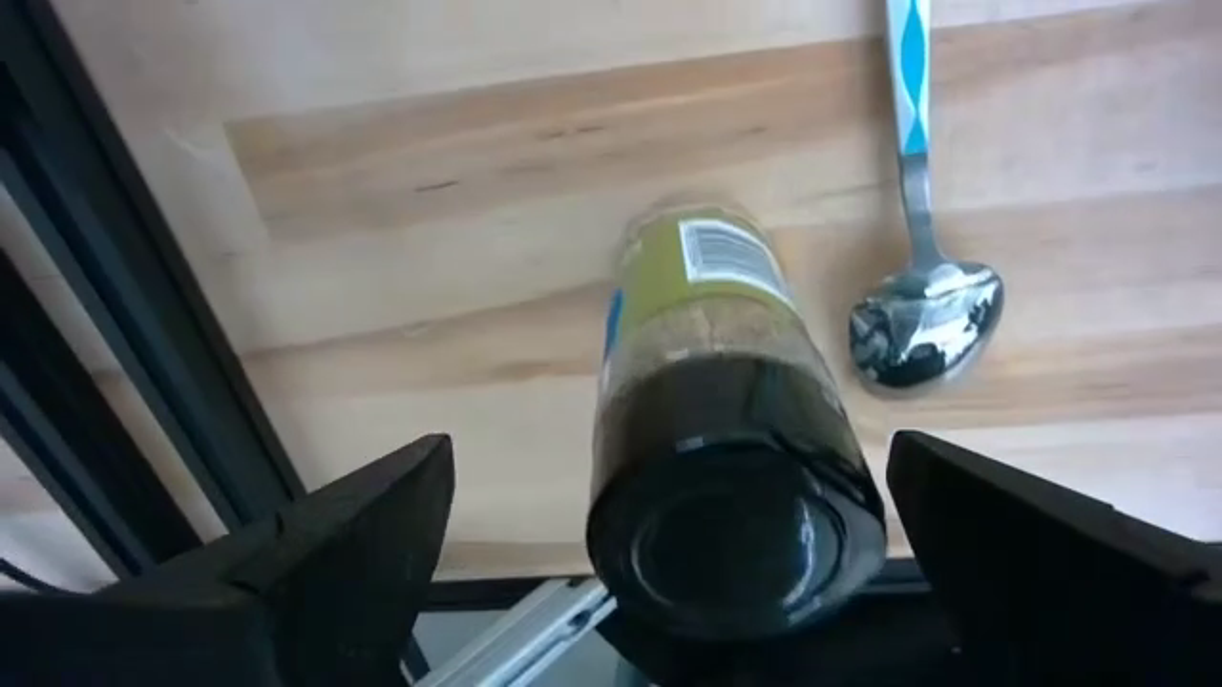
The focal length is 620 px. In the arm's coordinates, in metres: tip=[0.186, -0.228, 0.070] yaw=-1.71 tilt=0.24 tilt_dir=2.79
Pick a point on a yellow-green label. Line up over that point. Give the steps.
Yellow-green label: at (657, 277)
Spot straight below the gripper: (673, 458)
Offset right in the picture ≈ -0.003 m
Offset up in the picture ≈ 0.016 m
Picture right, in the arm's axes = (cos(yaw), sin(yaw)) = (cos(-1.71), sin(-1.71)) = (-0.139, -0.990)
Picture up, in the arm's axes = (-sin(yaw), cos(yaw)) = (0.990, -0.139)
Move = offset right × picture right + offset up × picture up = -0.003 × (-0.139, -0.990) + 0.016 × (0.990, -0.139) = (0.016, 0.001) m
New position = tip + move = (0.186, -0.228) + (0.016, 0.001) = (0.202, -0.227) m
Length of the move = √(0.016² + 0.001²) = 0.016 m
Lined up already (within 0.02 m)? 0.016 < 0.02, so yes
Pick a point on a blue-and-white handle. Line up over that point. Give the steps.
Blue-and-white handle: at (911, 81)
Spot straight below the gripper: (673, 458)
Offset right in the picture ≈ 0.058 m
Offset up in the picture ≈ 0.048 m
Picture right, in the arm's axes = (cos(yaw), sin(yaw)) = (cos(-1.71), sin(-1.71)) = (-0.139, -0.990)
Picture up, in the arm's axes = (-sin(yaw), cos(yaw)) = (0.990, -0.139)
Move = offset right × picture right + offset up × picture up = 0.058 × (-0.139, -0.990) + 0.048 × (0.990, -0.139) = (0.039, -0.064) m
New position = tip + move = (0.186, -0.228) + (0.039, -0.064) = (0.225, -0.292) m
Length of the move = √(0.039² + (-0.064)²) = 0.075 m
Lined up already (within 0.02 m)? 0.075 ≥ 0.02, so no
